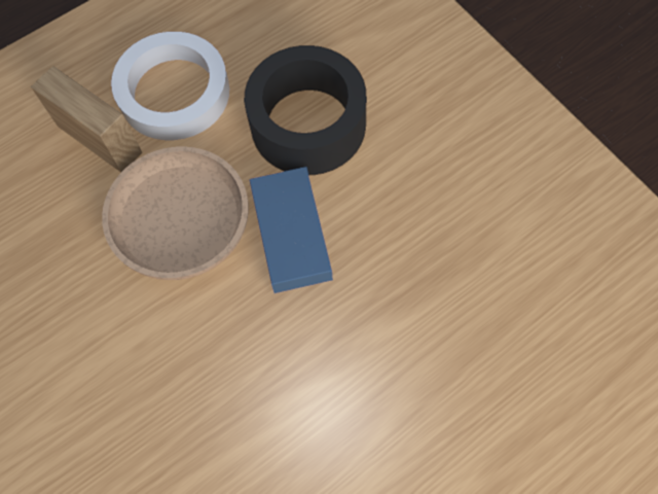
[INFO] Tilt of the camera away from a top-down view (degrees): 23°
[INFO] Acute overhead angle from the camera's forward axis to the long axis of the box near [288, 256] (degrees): 8°
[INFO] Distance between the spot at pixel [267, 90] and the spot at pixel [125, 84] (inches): 5 inches
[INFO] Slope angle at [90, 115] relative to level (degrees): 0°
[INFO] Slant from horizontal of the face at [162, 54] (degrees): 90°
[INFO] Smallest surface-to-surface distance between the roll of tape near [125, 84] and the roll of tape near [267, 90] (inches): 1 inch
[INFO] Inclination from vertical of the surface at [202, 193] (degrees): 90°
